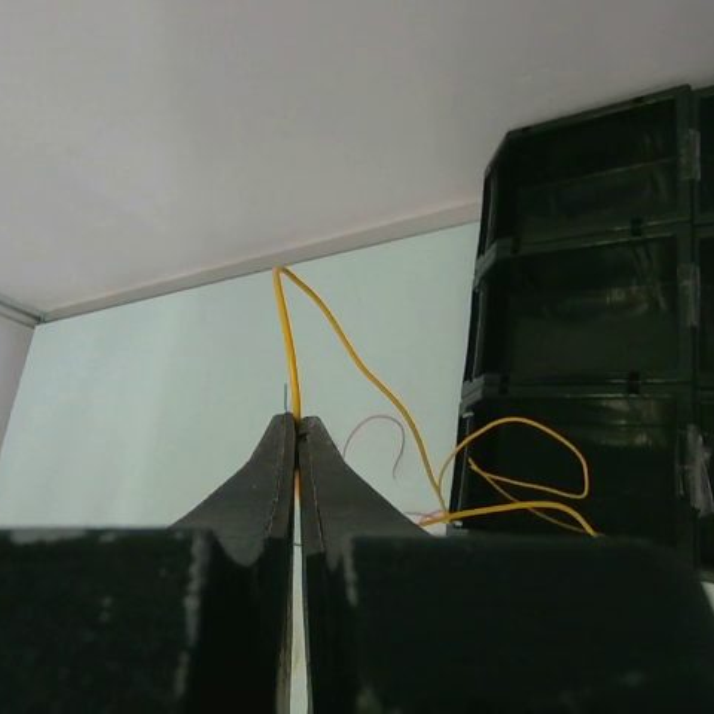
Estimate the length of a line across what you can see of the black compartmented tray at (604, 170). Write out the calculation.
Physical size ≈ 17.6 cm
Edge pixels: (486, 192), (691, 151)
Size in the image = √((691 − 486)² + (192 − 151)²) = 209 px
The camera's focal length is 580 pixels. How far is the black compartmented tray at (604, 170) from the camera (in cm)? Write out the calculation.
Depth = focal length × physical size / size in the image = 580 × 17.6 / 209 = 48.8 cm
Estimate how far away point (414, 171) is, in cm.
59.8
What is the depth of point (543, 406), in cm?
45.0
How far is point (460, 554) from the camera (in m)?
0.03
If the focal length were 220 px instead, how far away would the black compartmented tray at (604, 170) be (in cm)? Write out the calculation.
Depth = focal length × physical size / size in the image = 220 × 17.6 / 209 = 18.5 cm
